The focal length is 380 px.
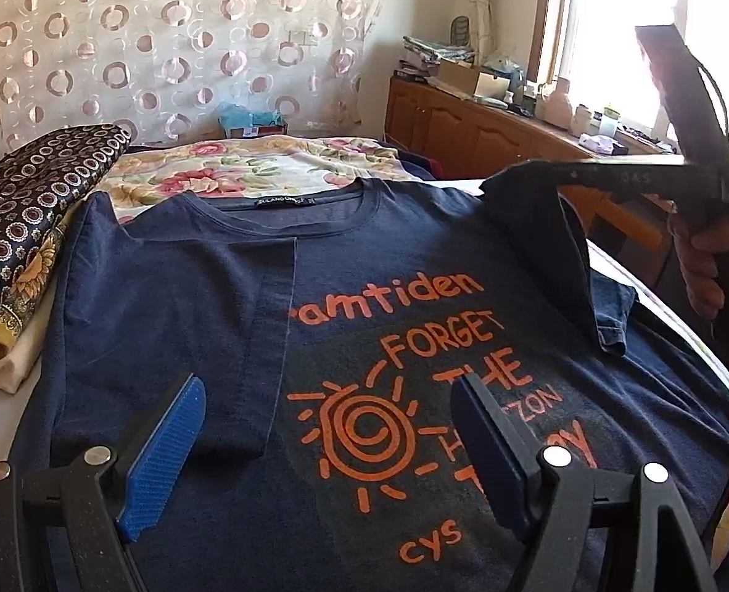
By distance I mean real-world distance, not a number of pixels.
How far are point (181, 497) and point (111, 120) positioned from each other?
2037 mm

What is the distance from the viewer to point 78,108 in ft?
4.387

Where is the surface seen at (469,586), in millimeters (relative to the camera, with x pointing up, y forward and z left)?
(-124, 123, -48)

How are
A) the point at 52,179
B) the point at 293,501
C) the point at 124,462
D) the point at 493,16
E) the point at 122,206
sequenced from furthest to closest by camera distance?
the point at 493,16 → the point at 122,206 → the point at 52,179 → the point at 293,501 → the point at 124,462

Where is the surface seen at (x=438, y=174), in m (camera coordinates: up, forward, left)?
(0.452, 1.372, -0.286)

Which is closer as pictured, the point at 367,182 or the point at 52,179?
the point at 52,179

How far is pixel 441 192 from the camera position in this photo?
1.404ft

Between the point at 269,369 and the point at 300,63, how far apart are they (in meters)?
2.038

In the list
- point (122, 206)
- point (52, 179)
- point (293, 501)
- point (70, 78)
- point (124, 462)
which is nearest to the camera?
point (124, 462)

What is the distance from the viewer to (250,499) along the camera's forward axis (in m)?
0.144

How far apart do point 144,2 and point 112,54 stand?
1.010 feet

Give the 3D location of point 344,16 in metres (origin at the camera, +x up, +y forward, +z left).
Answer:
(1.510, 1.668, 0.070)

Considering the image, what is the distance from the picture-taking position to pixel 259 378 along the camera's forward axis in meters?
0.193

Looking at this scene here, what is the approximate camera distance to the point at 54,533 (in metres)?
0.096

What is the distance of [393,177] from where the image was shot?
3.976 ft

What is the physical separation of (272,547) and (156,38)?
2.056 m

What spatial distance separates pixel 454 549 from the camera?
0.138 metres

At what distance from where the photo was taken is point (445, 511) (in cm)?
15.4

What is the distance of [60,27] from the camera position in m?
1.024

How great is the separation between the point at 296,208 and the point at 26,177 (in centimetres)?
25.9

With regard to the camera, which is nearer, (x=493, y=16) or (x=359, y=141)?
(x=359, y=141)

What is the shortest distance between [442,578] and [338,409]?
102 millimetres

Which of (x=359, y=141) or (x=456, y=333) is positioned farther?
(x=359, y=141)
